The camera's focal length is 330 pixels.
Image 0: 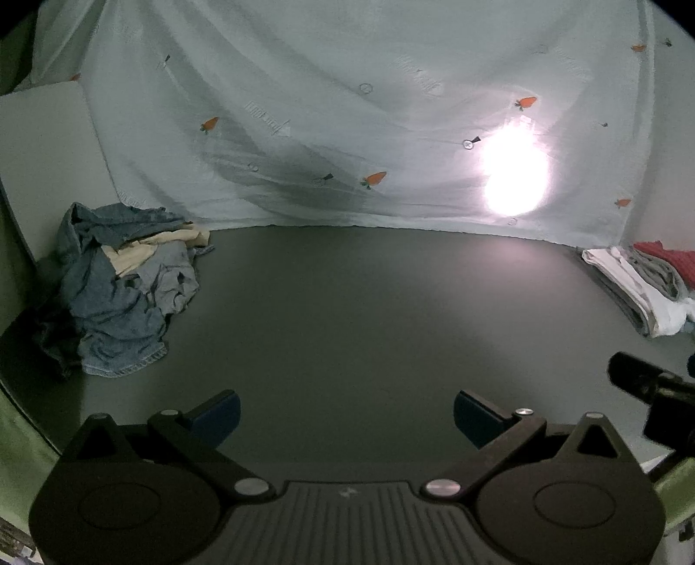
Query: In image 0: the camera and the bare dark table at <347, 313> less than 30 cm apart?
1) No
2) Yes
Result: 1
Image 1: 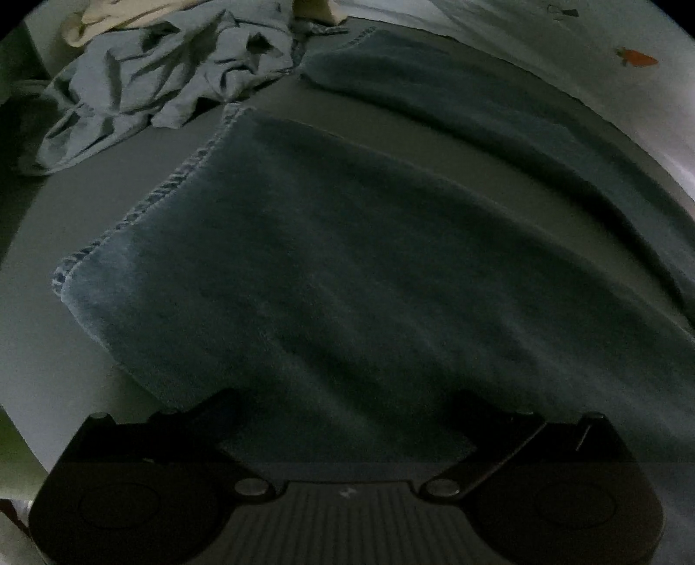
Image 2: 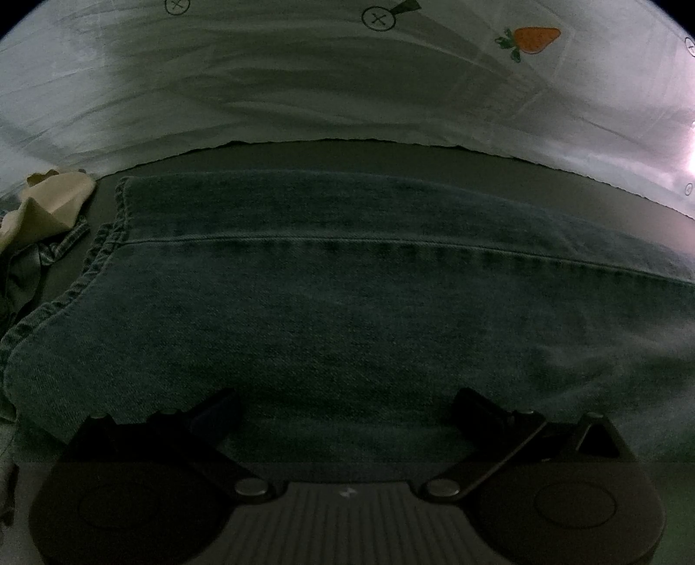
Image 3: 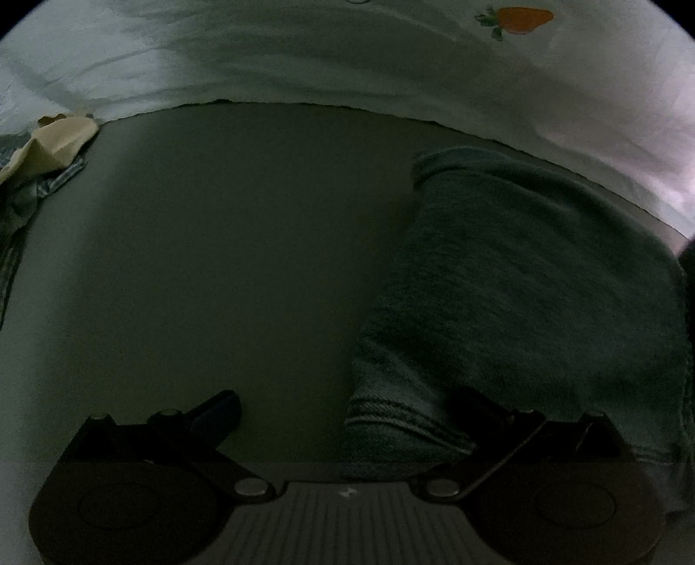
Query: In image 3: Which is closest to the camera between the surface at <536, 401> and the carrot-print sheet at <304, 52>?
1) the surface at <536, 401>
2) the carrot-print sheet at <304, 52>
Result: 1
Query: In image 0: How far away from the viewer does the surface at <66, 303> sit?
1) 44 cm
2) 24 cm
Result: 1
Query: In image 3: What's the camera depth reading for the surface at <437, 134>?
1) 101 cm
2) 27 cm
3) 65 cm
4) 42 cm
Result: 2
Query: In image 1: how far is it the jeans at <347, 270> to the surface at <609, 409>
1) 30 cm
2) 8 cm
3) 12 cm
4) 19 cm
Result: 4
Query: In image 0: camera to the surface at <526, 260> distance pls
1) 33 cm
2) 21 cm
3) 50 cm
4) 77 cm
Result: 4
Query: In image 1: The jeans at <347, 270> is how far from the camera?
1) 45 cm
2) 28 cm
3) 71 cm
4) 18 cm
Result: 4
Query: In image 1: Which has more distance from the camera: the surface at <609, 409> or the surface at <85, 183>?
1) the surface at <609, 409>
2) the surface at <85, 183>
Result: 2
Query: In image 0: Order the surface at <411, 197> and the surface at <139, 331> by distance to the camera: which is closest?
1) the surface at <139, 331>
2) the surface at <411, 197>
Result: 1
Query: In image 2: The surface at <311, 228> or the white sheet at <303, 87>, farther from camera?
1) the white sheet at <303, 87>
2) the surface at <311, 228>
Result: 1
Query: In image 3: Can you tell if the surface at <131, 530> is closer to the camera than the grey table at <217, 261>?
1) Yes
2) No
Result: 1
